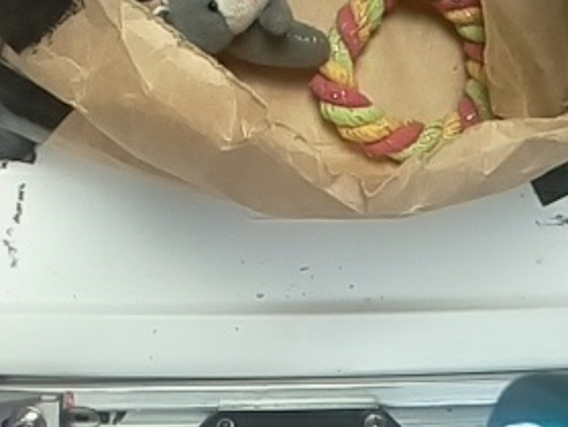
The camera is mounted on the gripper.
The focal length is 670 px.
how far is the surface at (x=123, y=401) from the surface at (x=459, y=257) in real life
Answer in centimeters. Answer in JSON.
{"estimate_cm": 15.4}
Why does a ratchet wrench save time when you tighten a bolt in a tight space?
It lets you swing the handle back without taking the wrench off the bolt.
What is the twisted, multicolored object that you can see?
It is a ring that looks like braided rope.
what depth is the white board near (x=279, y=253) at
Answer in centimeters. Answer in JSON.
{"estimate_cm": 28.8}
How far is it from the white board near (x=279, y=253) over to the surface at (x=341, y=295)? Answer in centimeters. Answer in JSON.
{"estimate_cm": 3.1}
Of the surface at (x=373, y=59) and the surface at (x=121, y=41), which one is farther from the camera? Answer in JSON.
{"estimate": "surface at (x=373, y=59)"}
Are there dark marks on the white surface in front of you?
Yes, there are some dark marks on the white surface.
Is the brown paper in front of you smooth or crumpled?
Crumpled
